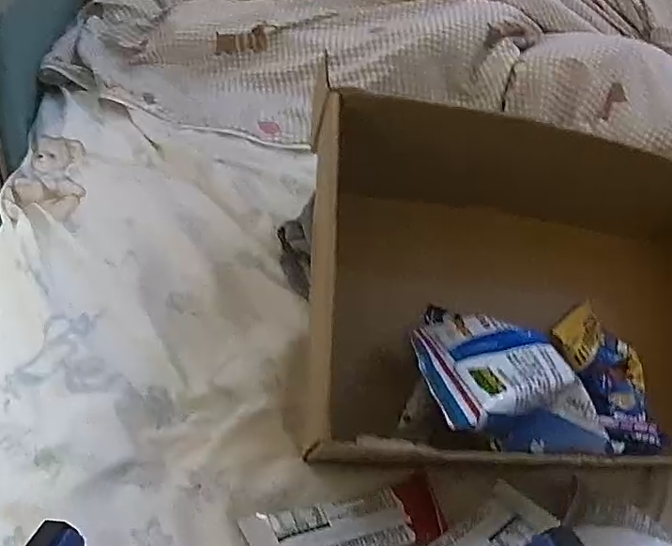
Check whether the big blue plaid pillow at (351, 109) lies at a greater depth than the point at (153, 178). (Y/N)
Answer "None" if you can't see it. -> None
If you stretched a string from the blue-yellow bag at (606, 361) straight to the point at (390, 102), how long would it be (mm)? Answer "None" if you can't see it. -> Around 196 mm.
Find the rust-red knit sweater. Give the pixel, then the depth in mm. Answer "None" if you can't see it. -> None
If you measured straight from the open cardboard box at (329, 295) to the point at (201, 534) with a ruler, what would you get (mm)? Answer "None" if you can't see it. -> Around 136 mm.
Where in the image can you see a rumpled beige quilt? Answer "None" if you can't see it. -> (442, 14)
